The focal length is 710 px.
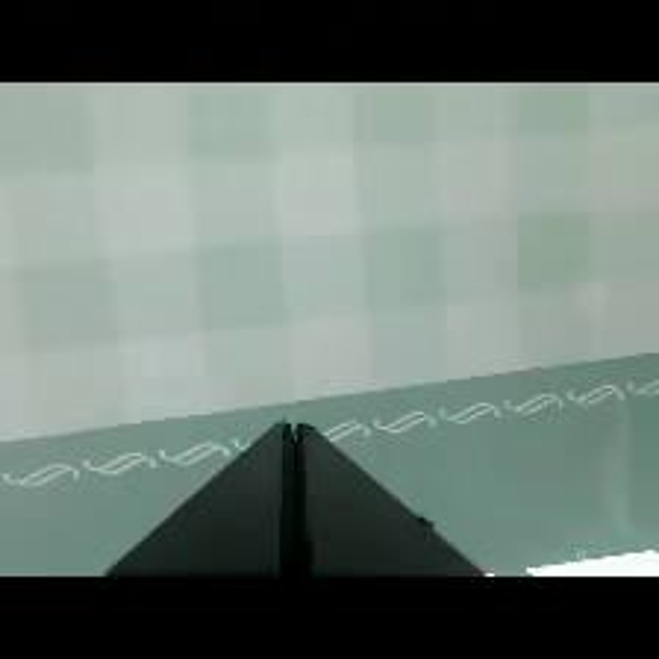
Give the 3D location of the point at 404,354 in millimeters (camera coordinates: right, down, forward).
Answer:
(47, 7, 343)

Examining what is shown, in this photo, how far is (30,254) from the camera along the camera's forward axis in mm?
307

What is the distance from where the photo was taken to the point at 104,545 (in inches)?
13.07

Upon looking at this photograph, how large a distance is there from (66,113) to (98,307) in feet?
0.28

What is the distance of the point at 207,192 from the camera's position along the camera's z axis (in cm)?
31.6

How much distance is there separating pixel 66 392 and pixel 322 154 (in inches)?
6.23

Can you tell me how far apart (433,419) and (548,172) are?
0.13 meters

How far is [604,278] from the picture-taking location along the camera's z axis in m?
0.35

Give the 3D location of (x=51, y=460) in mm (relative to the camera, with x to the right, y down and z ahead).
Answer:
(-116, 54, 322)

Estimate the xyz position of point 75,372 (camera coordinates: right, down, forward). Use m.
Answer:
(-0.104, 0.014, 0.317)

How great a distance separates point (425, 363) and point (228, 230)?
0.11 m

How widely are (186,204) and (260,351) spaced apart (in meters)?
0.07

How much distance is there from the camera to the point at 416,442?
13.85 inches

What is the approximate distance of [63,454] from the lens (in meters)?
0.32

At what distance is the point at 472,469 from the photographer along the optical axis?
359 mm

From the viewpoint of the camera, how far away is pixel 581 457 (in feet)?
1.21

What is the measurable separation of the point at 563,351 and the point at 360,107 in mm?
158

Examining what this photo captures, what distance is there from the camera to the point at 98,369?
319 mm
